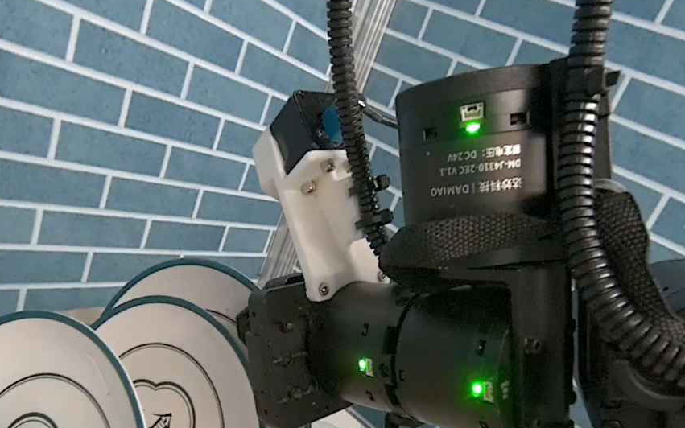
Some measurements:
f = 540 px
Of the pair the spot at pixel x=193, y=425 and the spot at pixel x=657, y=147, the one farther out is the spot at pixel x=657, y=147.
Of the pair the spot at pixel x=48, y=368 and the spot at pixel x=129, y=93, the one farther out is the spot at pixel x=129, y=93.
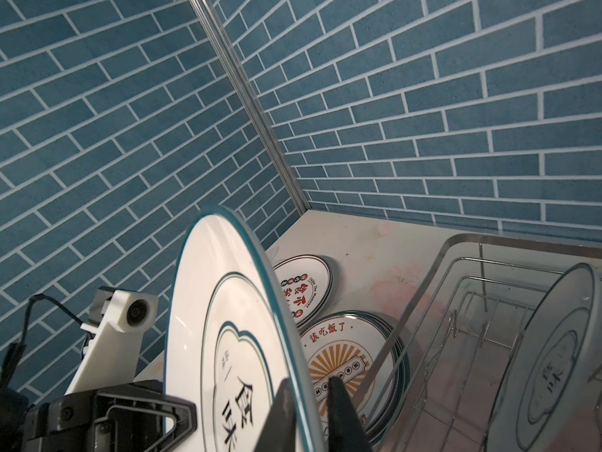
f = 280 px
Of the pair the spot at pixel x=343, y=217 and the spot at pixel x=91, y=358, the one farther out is the spot at pixel x=343, y=217.
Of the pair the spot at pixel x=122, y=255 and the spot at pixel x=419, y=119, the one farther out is the spot at pixel x=122, y=255.
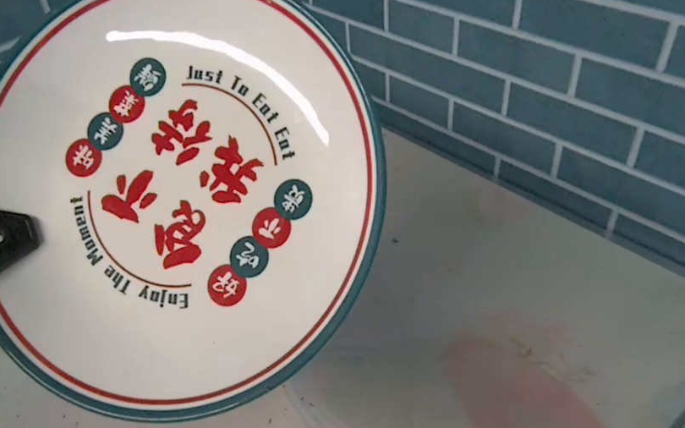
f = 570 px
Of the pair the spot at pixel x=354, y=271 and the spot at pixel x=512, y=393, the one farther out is the spot at pixel x=512, y=393.
